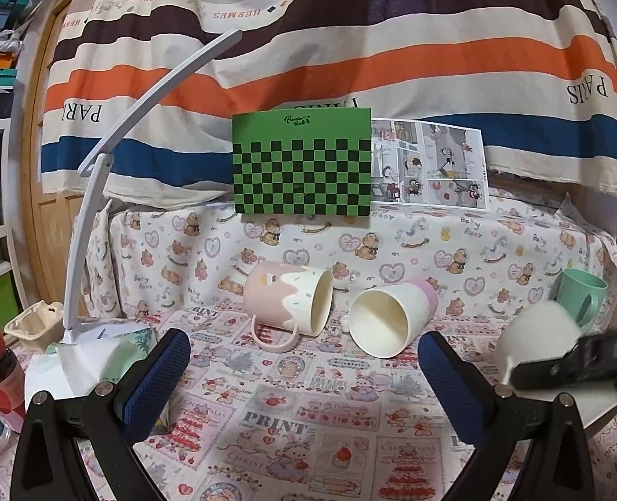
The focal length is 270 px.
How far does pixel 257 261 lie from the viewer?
38.1cm

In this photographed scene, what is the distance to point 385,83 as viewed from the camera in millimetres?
399

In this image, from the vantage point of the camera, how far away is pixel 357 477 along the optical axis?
137mm

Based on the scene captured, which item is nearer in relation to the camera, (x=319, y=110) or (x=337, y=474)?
(x=337, y=474)

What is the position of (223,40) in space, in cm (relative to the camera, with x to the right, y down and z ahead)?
(-8.7, -21.9, 20.9)

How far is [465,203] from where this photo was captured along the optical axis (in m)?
0.40

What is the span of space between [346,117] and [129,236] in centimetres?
40.9

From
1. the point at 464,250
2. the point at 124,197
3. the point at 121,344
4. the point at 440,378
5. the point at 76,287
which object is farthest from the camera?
the point at 124,197

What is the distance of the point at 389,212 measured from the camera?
0.34m

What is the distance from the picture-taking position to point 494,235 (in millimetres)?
313

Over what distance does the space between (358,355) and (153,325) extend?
28.0 cm

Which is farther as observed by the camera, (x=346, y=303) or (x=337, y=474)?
(x=346, y=303)

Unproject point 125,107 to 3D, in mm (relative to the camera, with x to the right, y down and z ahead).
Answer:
(-303, -240, 327)

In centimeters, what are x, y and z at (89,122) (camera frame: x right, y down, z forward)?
(-40.7, -24.3, 33.9)

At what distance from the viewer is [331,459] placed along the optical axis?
0.15 meters

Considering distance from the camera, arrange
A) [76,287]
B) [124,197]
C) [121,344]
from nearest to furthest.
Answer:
[121,344]
[76,287]
[124,197]

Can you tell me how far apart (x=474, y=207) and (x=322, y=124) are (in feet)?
0.98

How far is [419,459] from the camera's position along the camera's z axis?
0.14m

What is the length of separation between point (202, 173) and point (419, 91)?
399 millimetres

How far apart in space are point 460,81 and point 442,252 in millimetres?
324

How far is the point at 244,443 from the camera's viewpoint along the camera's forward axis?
0.543 ft

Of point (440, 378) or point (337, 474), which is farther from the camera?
point (337, 474)

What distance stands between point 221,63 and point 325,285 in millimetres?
388
